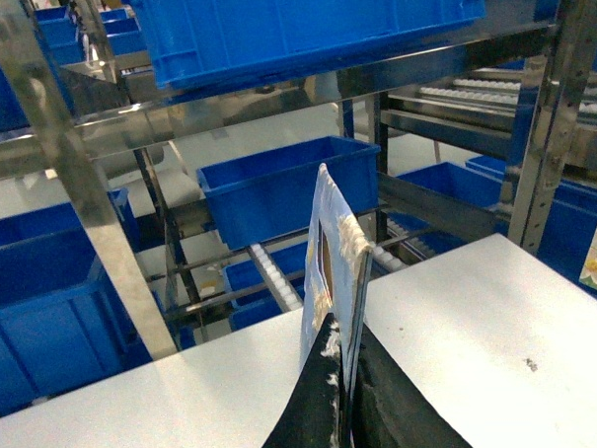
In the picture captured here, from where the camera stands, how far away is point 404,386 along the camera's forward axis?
0.07 m

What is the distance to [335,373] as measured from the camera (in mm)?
74

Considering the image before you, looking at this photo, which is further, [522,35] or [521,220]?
[521,220]

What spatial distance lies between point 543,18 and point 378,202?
2.066 feet

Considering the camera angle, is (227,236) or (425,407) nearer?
(425,407)

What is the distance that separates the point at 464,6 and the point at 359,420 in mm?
563

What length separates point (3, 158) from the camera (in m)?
0.41

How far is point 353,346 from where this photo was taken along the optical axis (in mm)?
78

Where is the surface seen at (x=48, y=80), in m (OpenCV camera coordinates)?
(-0.238, -0.137, 0.390)

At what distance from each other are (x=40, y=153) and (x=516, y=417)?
0.60 meters

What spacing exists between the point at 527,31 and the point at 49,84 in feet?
1.94

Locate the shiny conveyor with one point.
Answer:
(276, 278)

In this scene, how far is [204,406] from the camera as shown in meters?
0.52

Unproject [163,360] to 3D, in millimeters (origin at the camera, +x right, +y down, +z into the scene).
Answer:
(-197, 200, 582)

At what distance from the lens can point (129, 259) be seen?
0.50 m

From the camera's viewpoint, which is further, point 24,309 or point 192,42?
point 24,309

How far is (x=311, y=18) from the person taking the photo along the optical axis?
1.468ft

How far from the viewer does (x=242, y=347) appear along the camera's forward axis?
58.8 cm
